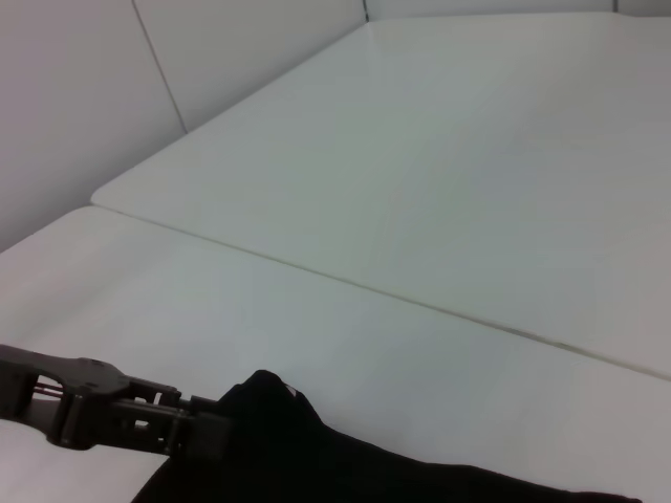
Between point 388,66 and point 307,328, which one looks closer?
point 307,328

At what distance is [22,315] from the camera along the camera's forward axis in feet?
1.865

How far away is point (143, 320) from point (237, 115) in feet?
1.381

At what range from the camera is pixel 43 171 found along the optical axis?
75.3 cm

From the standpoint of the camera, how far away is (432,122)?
69.8 cm

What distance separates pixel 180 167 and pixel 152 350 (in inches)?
13.18

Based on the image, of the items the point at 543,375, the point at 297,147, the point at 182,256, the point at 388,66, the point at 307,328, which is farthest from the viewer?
the point at 388,66

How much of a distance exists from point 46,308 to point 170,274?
0.374 feet

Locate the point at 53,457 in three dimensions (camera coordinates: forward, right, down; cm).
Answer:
(41.1, -18.5, 13.1)

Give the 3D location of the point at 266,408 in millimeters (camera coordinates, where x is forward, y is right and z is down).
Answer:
(376, -45, 92)

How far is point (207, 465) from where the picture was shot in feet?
1.173

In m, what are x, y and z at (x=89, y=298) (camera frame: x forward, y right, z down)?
(0.566, -0.224, 0.040)

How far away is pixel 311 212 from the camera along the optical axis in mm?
598

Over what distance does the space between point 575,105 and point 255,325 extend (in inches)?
15.85

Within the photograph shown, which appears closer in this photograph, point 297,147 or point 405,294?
point 405,294

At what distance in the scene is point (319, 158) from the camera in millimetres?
690

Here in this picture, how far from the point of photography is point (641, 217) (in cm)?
47.2

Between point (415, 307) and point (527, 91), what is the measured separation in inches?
14.41

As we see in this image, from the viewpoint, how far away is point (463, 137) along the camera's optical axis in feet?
2.127

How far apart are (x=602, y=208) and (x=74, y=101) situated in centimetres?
59.6

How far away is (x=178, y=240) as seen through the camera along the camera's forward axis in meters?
0.613

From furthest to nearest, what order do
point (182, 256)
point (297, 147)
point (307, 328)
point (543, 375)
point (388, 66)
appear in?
point (388, 66) → point (297, 147) → point (182, 256) → point (307, 328) → point (543, 375)

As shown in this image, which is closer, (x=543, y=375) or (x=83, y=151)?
(x=543, y=375)
